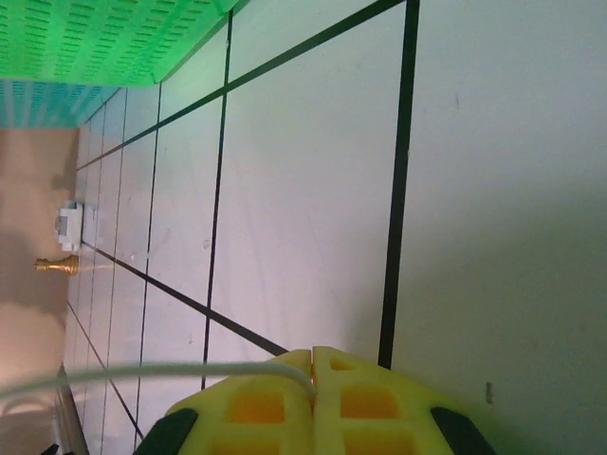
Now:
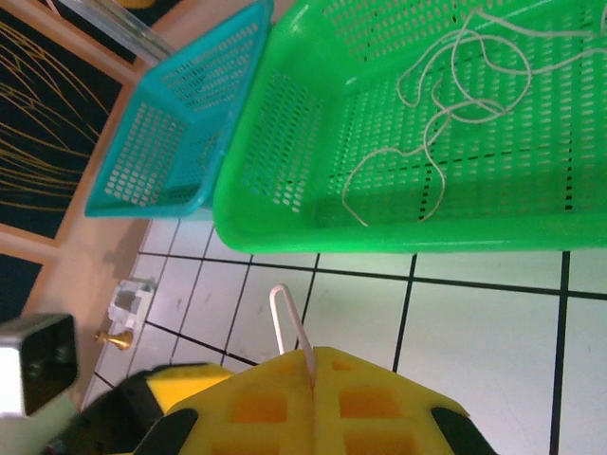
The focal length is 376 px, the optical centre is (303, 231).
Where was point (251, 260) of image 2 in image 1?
[123, 139]
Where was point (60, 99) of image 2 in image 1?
out of view
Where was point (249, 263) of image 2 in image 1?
[123, 145]
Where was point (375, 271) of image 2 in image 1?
[198, 97]
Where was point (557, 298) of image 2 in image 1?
[403, 7]
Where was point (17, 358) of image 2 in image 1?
out of view
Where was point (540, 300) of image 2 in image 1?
[375, 29]
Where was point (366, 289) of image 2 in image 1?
[192, 129]
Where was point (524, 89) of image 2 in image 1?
out of view
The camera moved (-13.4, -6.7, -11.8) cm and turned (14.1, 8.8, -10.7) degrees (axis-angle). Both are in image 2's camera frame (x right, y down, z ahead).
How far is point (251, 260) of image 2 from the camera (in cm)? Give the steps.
Same point in image 1: (123, 139)
Lens distortion: small
Without the rotation = (123, 139) rotated by (-14.1, -8.8, 10.7) degrees = (69, 191)
Disparity in x = 69 - 251 = -182 px
Pixels from centre = 69 - 303 = -234 px
Depth = (focal length * move right - pixels from centre * move ahead) / disparity = (376 * (-13.4) - (-234) * (-11.8)) / (-182) = (-5038.4 - 2761.2) / (-182) = -7799.6 / (-182) = 42.9 cm
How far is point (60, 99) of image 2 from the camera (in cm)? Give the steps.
Same point in image 1: out of view, so can't triangulate
Depth by eye ≈ 62.1 cm
